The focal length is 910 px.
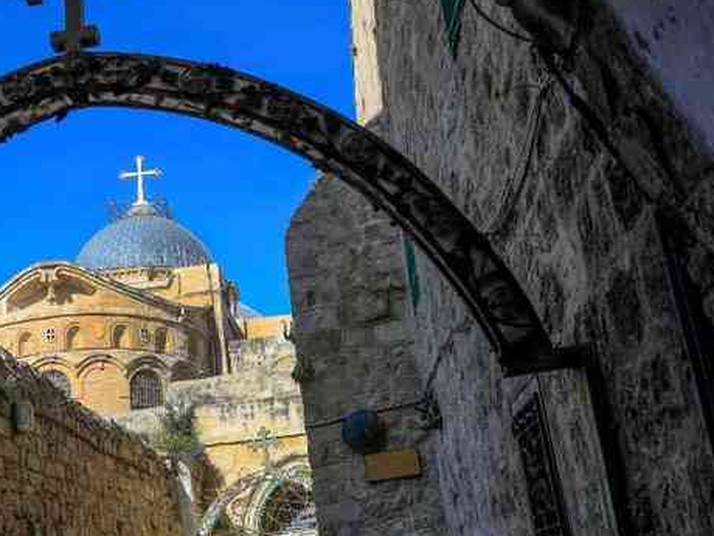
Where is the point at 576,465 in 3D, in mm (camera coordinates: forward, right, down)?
(3303, 790, 711)

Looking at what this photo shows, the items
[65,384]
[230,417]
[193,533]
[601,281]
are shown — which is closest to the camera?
[601,281]

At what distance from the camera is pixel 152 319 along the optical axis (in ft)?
110

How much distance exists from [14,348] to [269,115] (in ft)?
101

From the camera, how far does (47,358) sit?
3136 cm

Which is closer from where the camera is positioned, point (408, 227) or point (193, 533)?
point (408, 227)

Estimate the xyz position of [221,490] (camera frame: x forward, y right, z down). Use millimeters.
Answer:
(17814, -2698, 4409)

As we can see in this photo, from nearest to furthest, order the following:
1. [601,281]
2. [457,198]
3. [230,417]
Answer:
[601,281] < [457,198] < [230,417]

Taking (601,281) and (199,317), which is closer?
(601,281)

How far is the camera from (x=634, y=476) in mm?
2741

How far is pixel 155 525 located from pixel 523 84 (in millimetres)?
11240

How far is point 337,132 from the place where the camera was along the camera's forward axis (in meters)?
3.47

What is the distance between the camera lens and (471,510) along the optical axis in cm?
638

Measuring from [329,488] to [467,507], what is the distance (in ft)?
6.84

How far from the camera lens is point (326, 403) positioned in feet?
28.2

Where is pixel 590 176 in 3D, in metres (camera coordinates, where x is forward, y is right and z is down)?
(2.84, 0.71, -0.28)

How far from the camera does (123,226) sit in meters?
43.2

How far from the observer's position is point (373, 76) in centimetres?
958

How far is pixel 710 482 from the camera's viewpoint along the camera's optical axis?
223 centimetres

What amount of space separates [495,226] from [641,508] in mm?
1698

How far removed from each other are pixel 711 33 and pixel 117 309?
106 feet

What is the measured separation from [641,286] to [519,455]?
6.90 ft

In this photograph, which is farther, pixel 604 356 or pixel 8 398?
pixel 8 398
